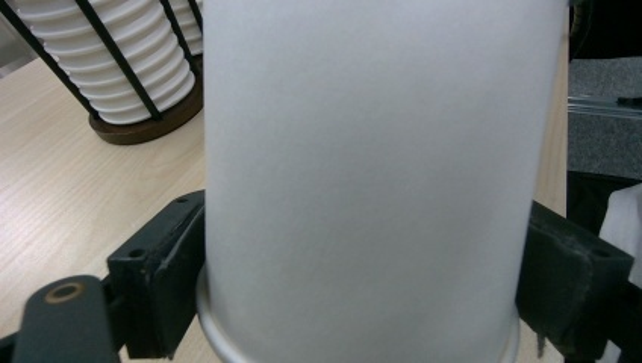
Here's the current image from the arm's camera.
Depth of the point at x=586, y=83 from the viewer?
roughly 959 mm

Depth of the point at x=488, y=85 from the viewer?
roughly 51 mm

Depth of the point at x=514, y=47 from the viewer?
roughly 50 mm

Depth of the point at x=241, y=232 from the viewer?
roughly 63 mm

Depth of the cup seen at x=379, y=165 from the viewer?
roughly 53 mm

